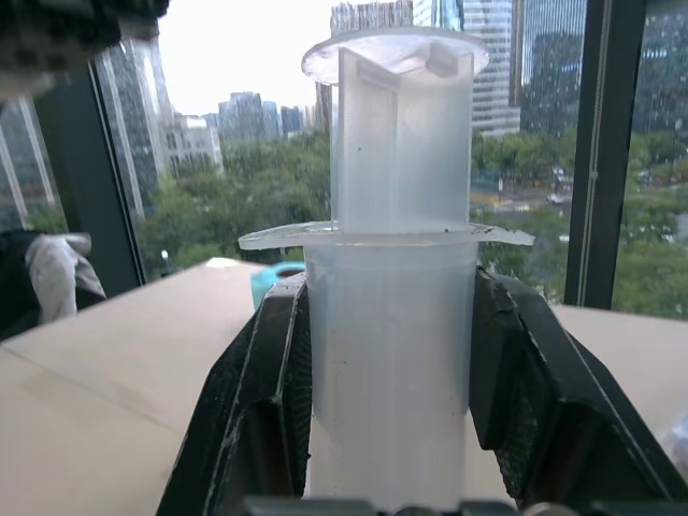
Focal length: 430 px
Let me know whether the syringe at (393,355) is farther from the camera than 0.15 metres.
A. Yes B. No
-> B.
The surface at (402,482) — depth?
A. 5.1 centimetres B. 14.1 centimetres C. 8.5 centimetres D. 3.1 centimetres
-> C.
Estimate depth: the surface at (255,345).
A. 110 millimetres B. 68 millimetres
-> B.
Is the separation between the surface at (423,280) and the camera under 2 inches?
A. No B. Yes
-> A.
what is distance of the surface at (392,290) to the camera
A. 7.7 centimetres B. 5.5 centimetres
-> A.
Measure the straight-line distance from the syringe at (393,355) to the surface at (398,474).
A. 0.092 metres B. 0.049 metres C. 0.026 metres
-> C.
